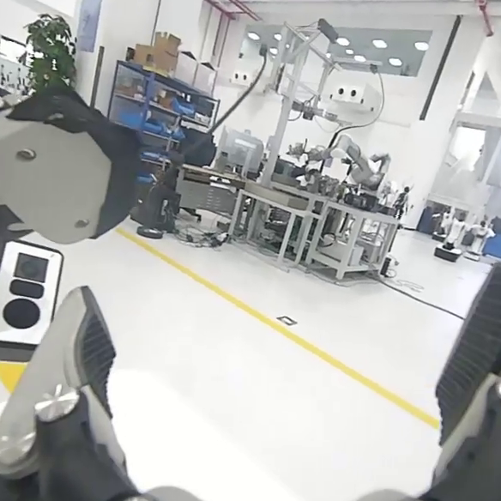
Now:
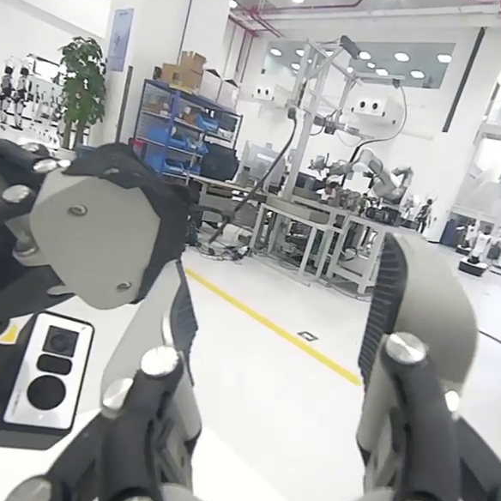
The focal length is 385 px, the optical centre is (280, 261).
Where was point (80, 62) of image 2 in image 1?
[47, 41]
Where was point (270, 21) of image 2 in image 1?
[247, 4]
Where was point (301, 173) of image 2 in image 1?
[280, 159]
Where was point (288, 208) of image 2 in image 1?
[267, 195]
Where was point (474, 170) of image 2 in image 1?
[450, 158]
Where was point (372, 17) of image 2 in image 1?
[350, 2]
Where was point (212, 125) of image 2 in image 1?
[188, 110]
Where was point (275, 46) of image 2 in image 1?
[253, 30]
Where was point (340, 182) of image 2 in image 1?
[319, 168]
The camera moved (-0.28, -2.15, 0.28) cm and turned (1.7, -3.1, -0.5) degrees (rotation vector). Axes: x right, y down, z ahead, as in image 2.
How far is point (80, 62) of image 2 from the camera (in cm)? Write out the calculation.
Match in image 1: (47, 41)
Lens distortion: small
With the camera's turn undone = (47, 41) rotated by (-1.7, 3.1, 0.5) degrees = (80, 60)
Parallax in y = 60 - 62 = -2 px, too small to triangulate
Depth ≈ 496.7 cm
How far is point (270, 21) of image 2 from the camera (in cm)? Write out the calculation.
Match in image 1: (247, 4)
Lens distortion: small
With the camera's turn undone = (247, 4) rotated by (-1.7, 3.1, 0.5) degrees = (270, 21)
Parallax in x = 270 - 270 = 0 px, too small to triangulate
Depth ≈ 689.1 cm
